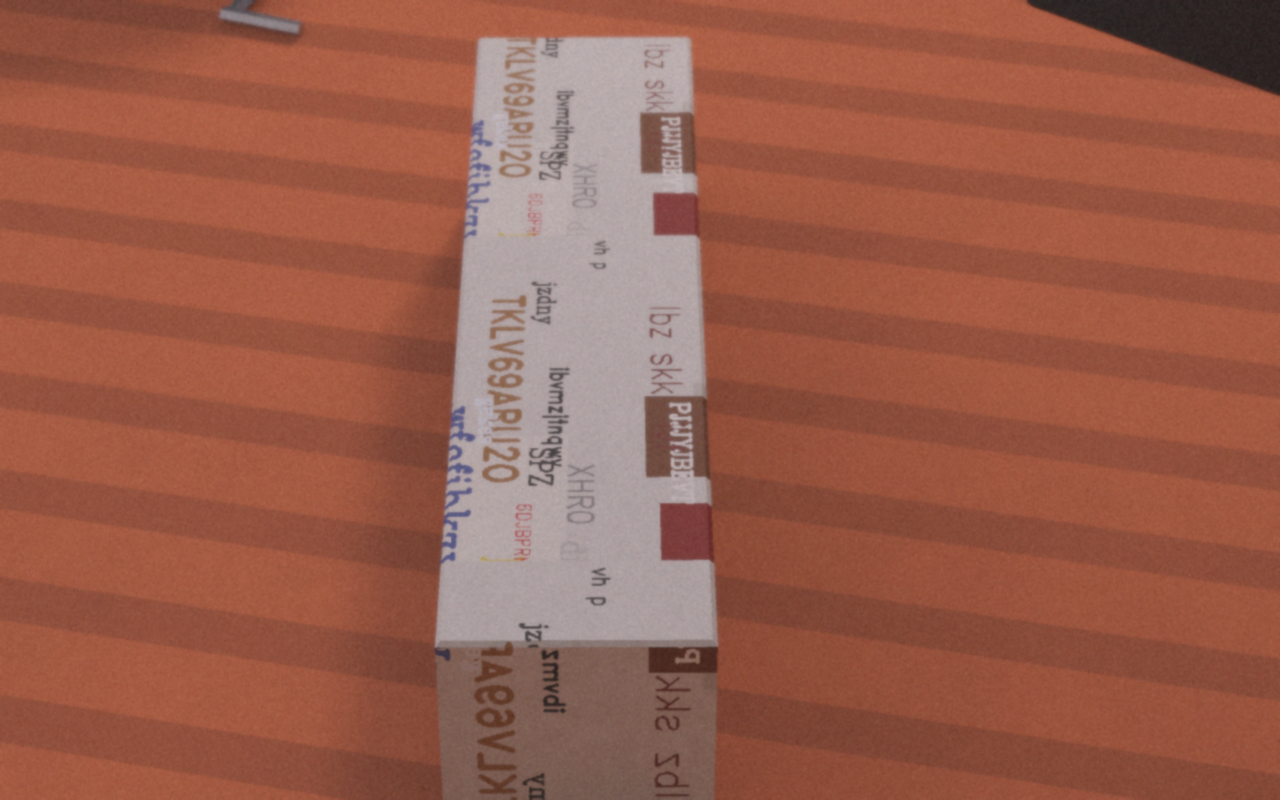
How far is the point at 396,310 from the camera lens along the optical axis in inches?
23.81

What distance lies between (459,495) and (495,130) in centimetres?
11.8

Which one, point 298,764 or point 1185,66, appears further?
point 1185,66

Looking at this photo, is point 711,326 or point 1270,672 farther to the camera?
point 711,326

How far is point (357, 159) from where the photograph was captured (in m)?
0.65

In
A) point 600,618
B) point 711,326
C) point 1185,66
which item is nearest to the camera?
point 600,618

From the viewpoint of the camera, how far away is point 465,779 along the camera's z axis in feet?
1.58

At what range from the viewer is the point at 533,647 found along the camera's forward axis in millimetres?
466

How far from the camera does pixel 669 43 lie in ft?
2.03

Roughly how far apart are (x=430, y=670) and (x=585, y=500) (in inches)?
1.83

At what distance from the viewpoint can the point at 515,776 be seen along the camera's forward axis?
1.584 ft

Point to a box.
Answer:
(579,437)

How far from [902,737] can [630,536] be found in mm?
60

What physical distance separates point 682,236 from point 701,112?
0.11m

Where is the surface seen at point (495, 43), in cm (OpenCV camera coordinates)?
(-3.0, -7.5, 61.8)

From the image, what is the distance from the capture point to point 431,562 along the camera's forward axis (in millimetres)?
540

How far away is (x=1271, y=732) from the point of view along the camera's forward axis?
19.84 inches

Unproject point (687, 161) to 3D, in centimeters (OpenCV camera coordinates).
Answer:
(0.9, -4.7, 58.1)
